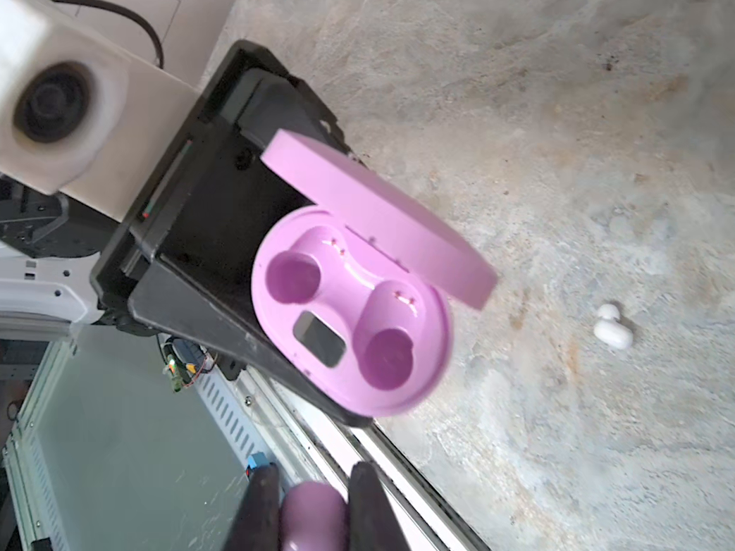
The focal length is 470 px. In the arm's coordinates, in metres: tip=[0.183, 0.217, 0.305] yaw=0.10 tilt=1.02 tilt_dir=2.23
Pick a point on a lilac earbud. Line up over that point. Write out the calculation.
Lilac earbud: pixel (311, 541)
Going straight down, the gripper lands at: (593, 426)
Gap right in the picture ~ 0.009 m (measured parallel to the ground, though from here the point appears left of the landing spot)
Gap up in the picture ~ -0.005 m
Picture right, in the arm's axes = (cos(yaw), sin(yaw)) = (cos(0.10), sin(0.10)) = (0.995, 0.100)
Picture up, in the arm's axes = (-sin(yaw), cos(yaw)) = (-0.100, 0.995)
Move = gap right * picture right + gap up * picture up = 0.009 * (0.995, 0.100) + (-0.005) * (-0.100, 0.995) = (0.009, -0.004) m
Target = tip + move = (0.183, 0.217) + (0.009, -0.004) = (0.192, 0.213) m
Distance to move = sqrt(0.009**2 + (-0.004)**2) = 0.010 m
Lined up before moving (within 0.02 m)? 0.010 < 0.02, so yes
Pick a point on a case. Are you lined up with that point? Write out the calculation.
Case: pixel (348, 306)
Going straight down, the gripper lands at: (593, 426)
Gap right in the picture ~ -0.001 m
Gap up in the picture ~ 0.037 m
Picture right, in the arm's axes = (cos(yaw), sin(yaw)) = (cos(0.10), sin(0.10)) = (0.995, 0.100)
Picture up, in the arm's axes = (-sin(yaw), cos(yaw)) = (-0.100, 0.995)
Move = gap right * picture right + gap up * picture up = -0.001 * (0.995, 0.100) + 0.037 * (-0.100, 0.995) = (-0.005, 0.037) m
Target = tip + move = (0.183, 0.217) + (-0.005, 0.037) = (0.178, 0.254) m
Distance to move = sqrt((-0.005)**2 + 0.037**2) = 0.037 m
Lined up (within 0.02 m)? 0.037 >= 0.02, so no
